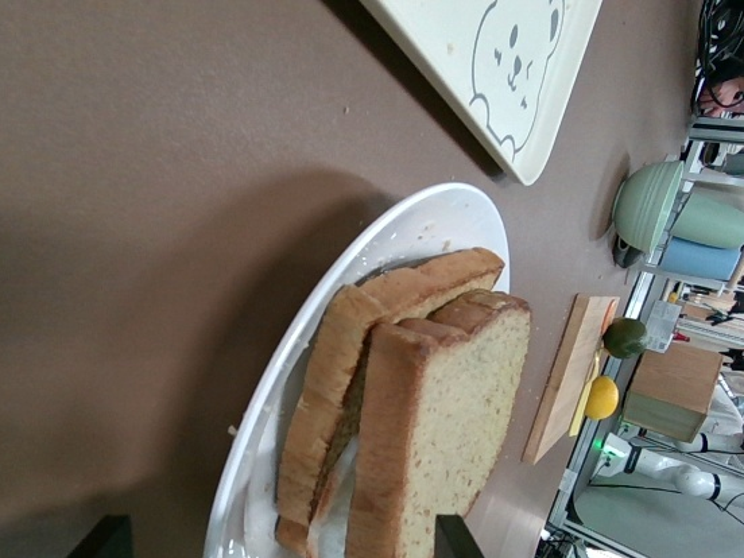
the bread located at (442, 376) lateral side vs the fingertips: right
the bread located at (442, 376) vertical offset from gripper line, gripper frame: up 1.8 inches
